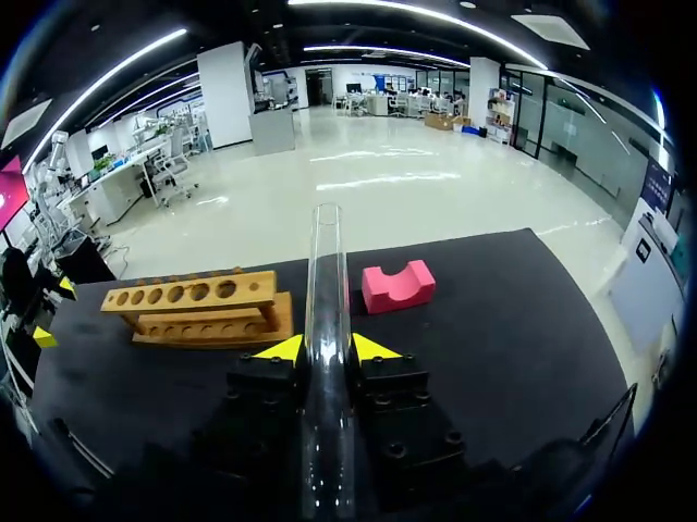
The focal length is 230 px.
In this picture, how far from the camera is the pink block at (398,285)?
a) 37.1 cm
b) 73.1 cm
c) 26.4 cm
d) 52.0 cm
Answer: c
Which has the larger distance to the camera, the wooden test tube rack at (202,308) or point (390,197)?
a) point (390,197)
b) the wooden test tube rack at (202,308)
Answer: a
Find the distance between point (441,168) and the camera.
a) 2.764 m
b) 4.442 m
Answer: a
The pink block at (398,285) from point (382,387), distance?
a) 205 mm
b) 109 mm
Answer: a
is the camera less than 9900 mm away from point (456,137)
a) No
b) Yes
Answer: b
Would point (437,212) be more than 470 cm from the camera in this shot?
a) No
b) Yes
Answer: a
